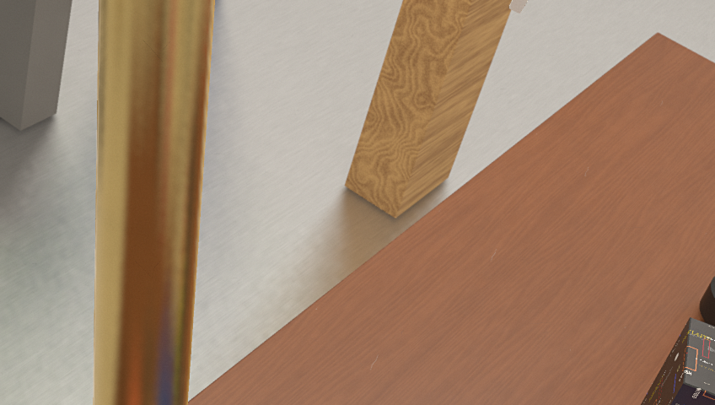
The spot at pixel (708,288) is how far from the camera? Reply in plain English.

In this image, the depth of the spot at pixel (708,288) is roughly 1.25 m.

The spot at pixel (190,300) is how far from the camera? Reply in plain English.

In this image, the depth of the spot at pixel (190,300) is roughly 0.68 m.

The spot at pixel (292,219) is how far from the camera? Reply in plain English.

In this image, the depth of the spot at pixel (292,219) is roughly 2.25 m.

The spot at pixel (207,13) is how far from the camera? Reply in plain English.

In this image, the depth of the spot at pixel (207,13) is roughly 0.59 m.

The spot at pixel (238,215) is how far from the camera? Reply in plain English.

In this image, the depth of the spot at pixel (238,215) is roughly 2.22 m.

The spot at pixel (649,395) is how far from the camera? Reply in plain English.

In this image, the depth of the spot at pixel (649,395) is roughly 0.94 m.

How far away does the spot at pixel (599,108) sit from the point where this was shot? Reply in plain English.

Along the camera's viewing axis, the spot at pixel (599,108) is 1.51 m out.

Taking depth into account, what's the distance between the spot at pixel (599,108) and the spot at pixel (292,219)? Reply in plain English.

In the real scene, the spot at pixel (599,108) and the spot at pixel (292,219) are separated by 0.85 m, point to point.

